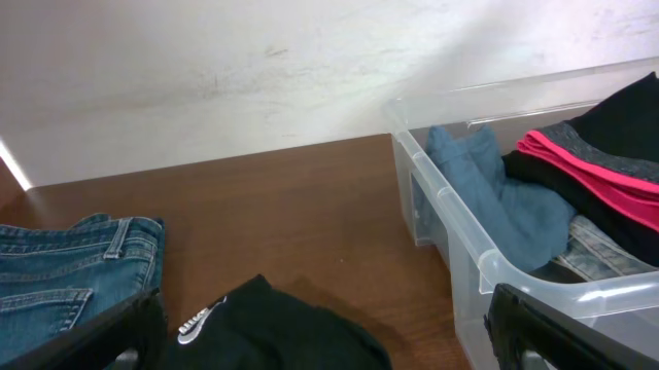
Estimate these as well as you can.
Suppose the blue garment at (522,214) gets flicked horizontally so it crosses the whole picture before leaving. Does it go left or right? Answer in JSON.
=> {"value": "left"}
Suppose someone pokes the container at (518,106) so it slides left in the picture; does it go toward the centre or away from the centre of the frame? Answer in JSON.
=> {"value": "toward the centre"}
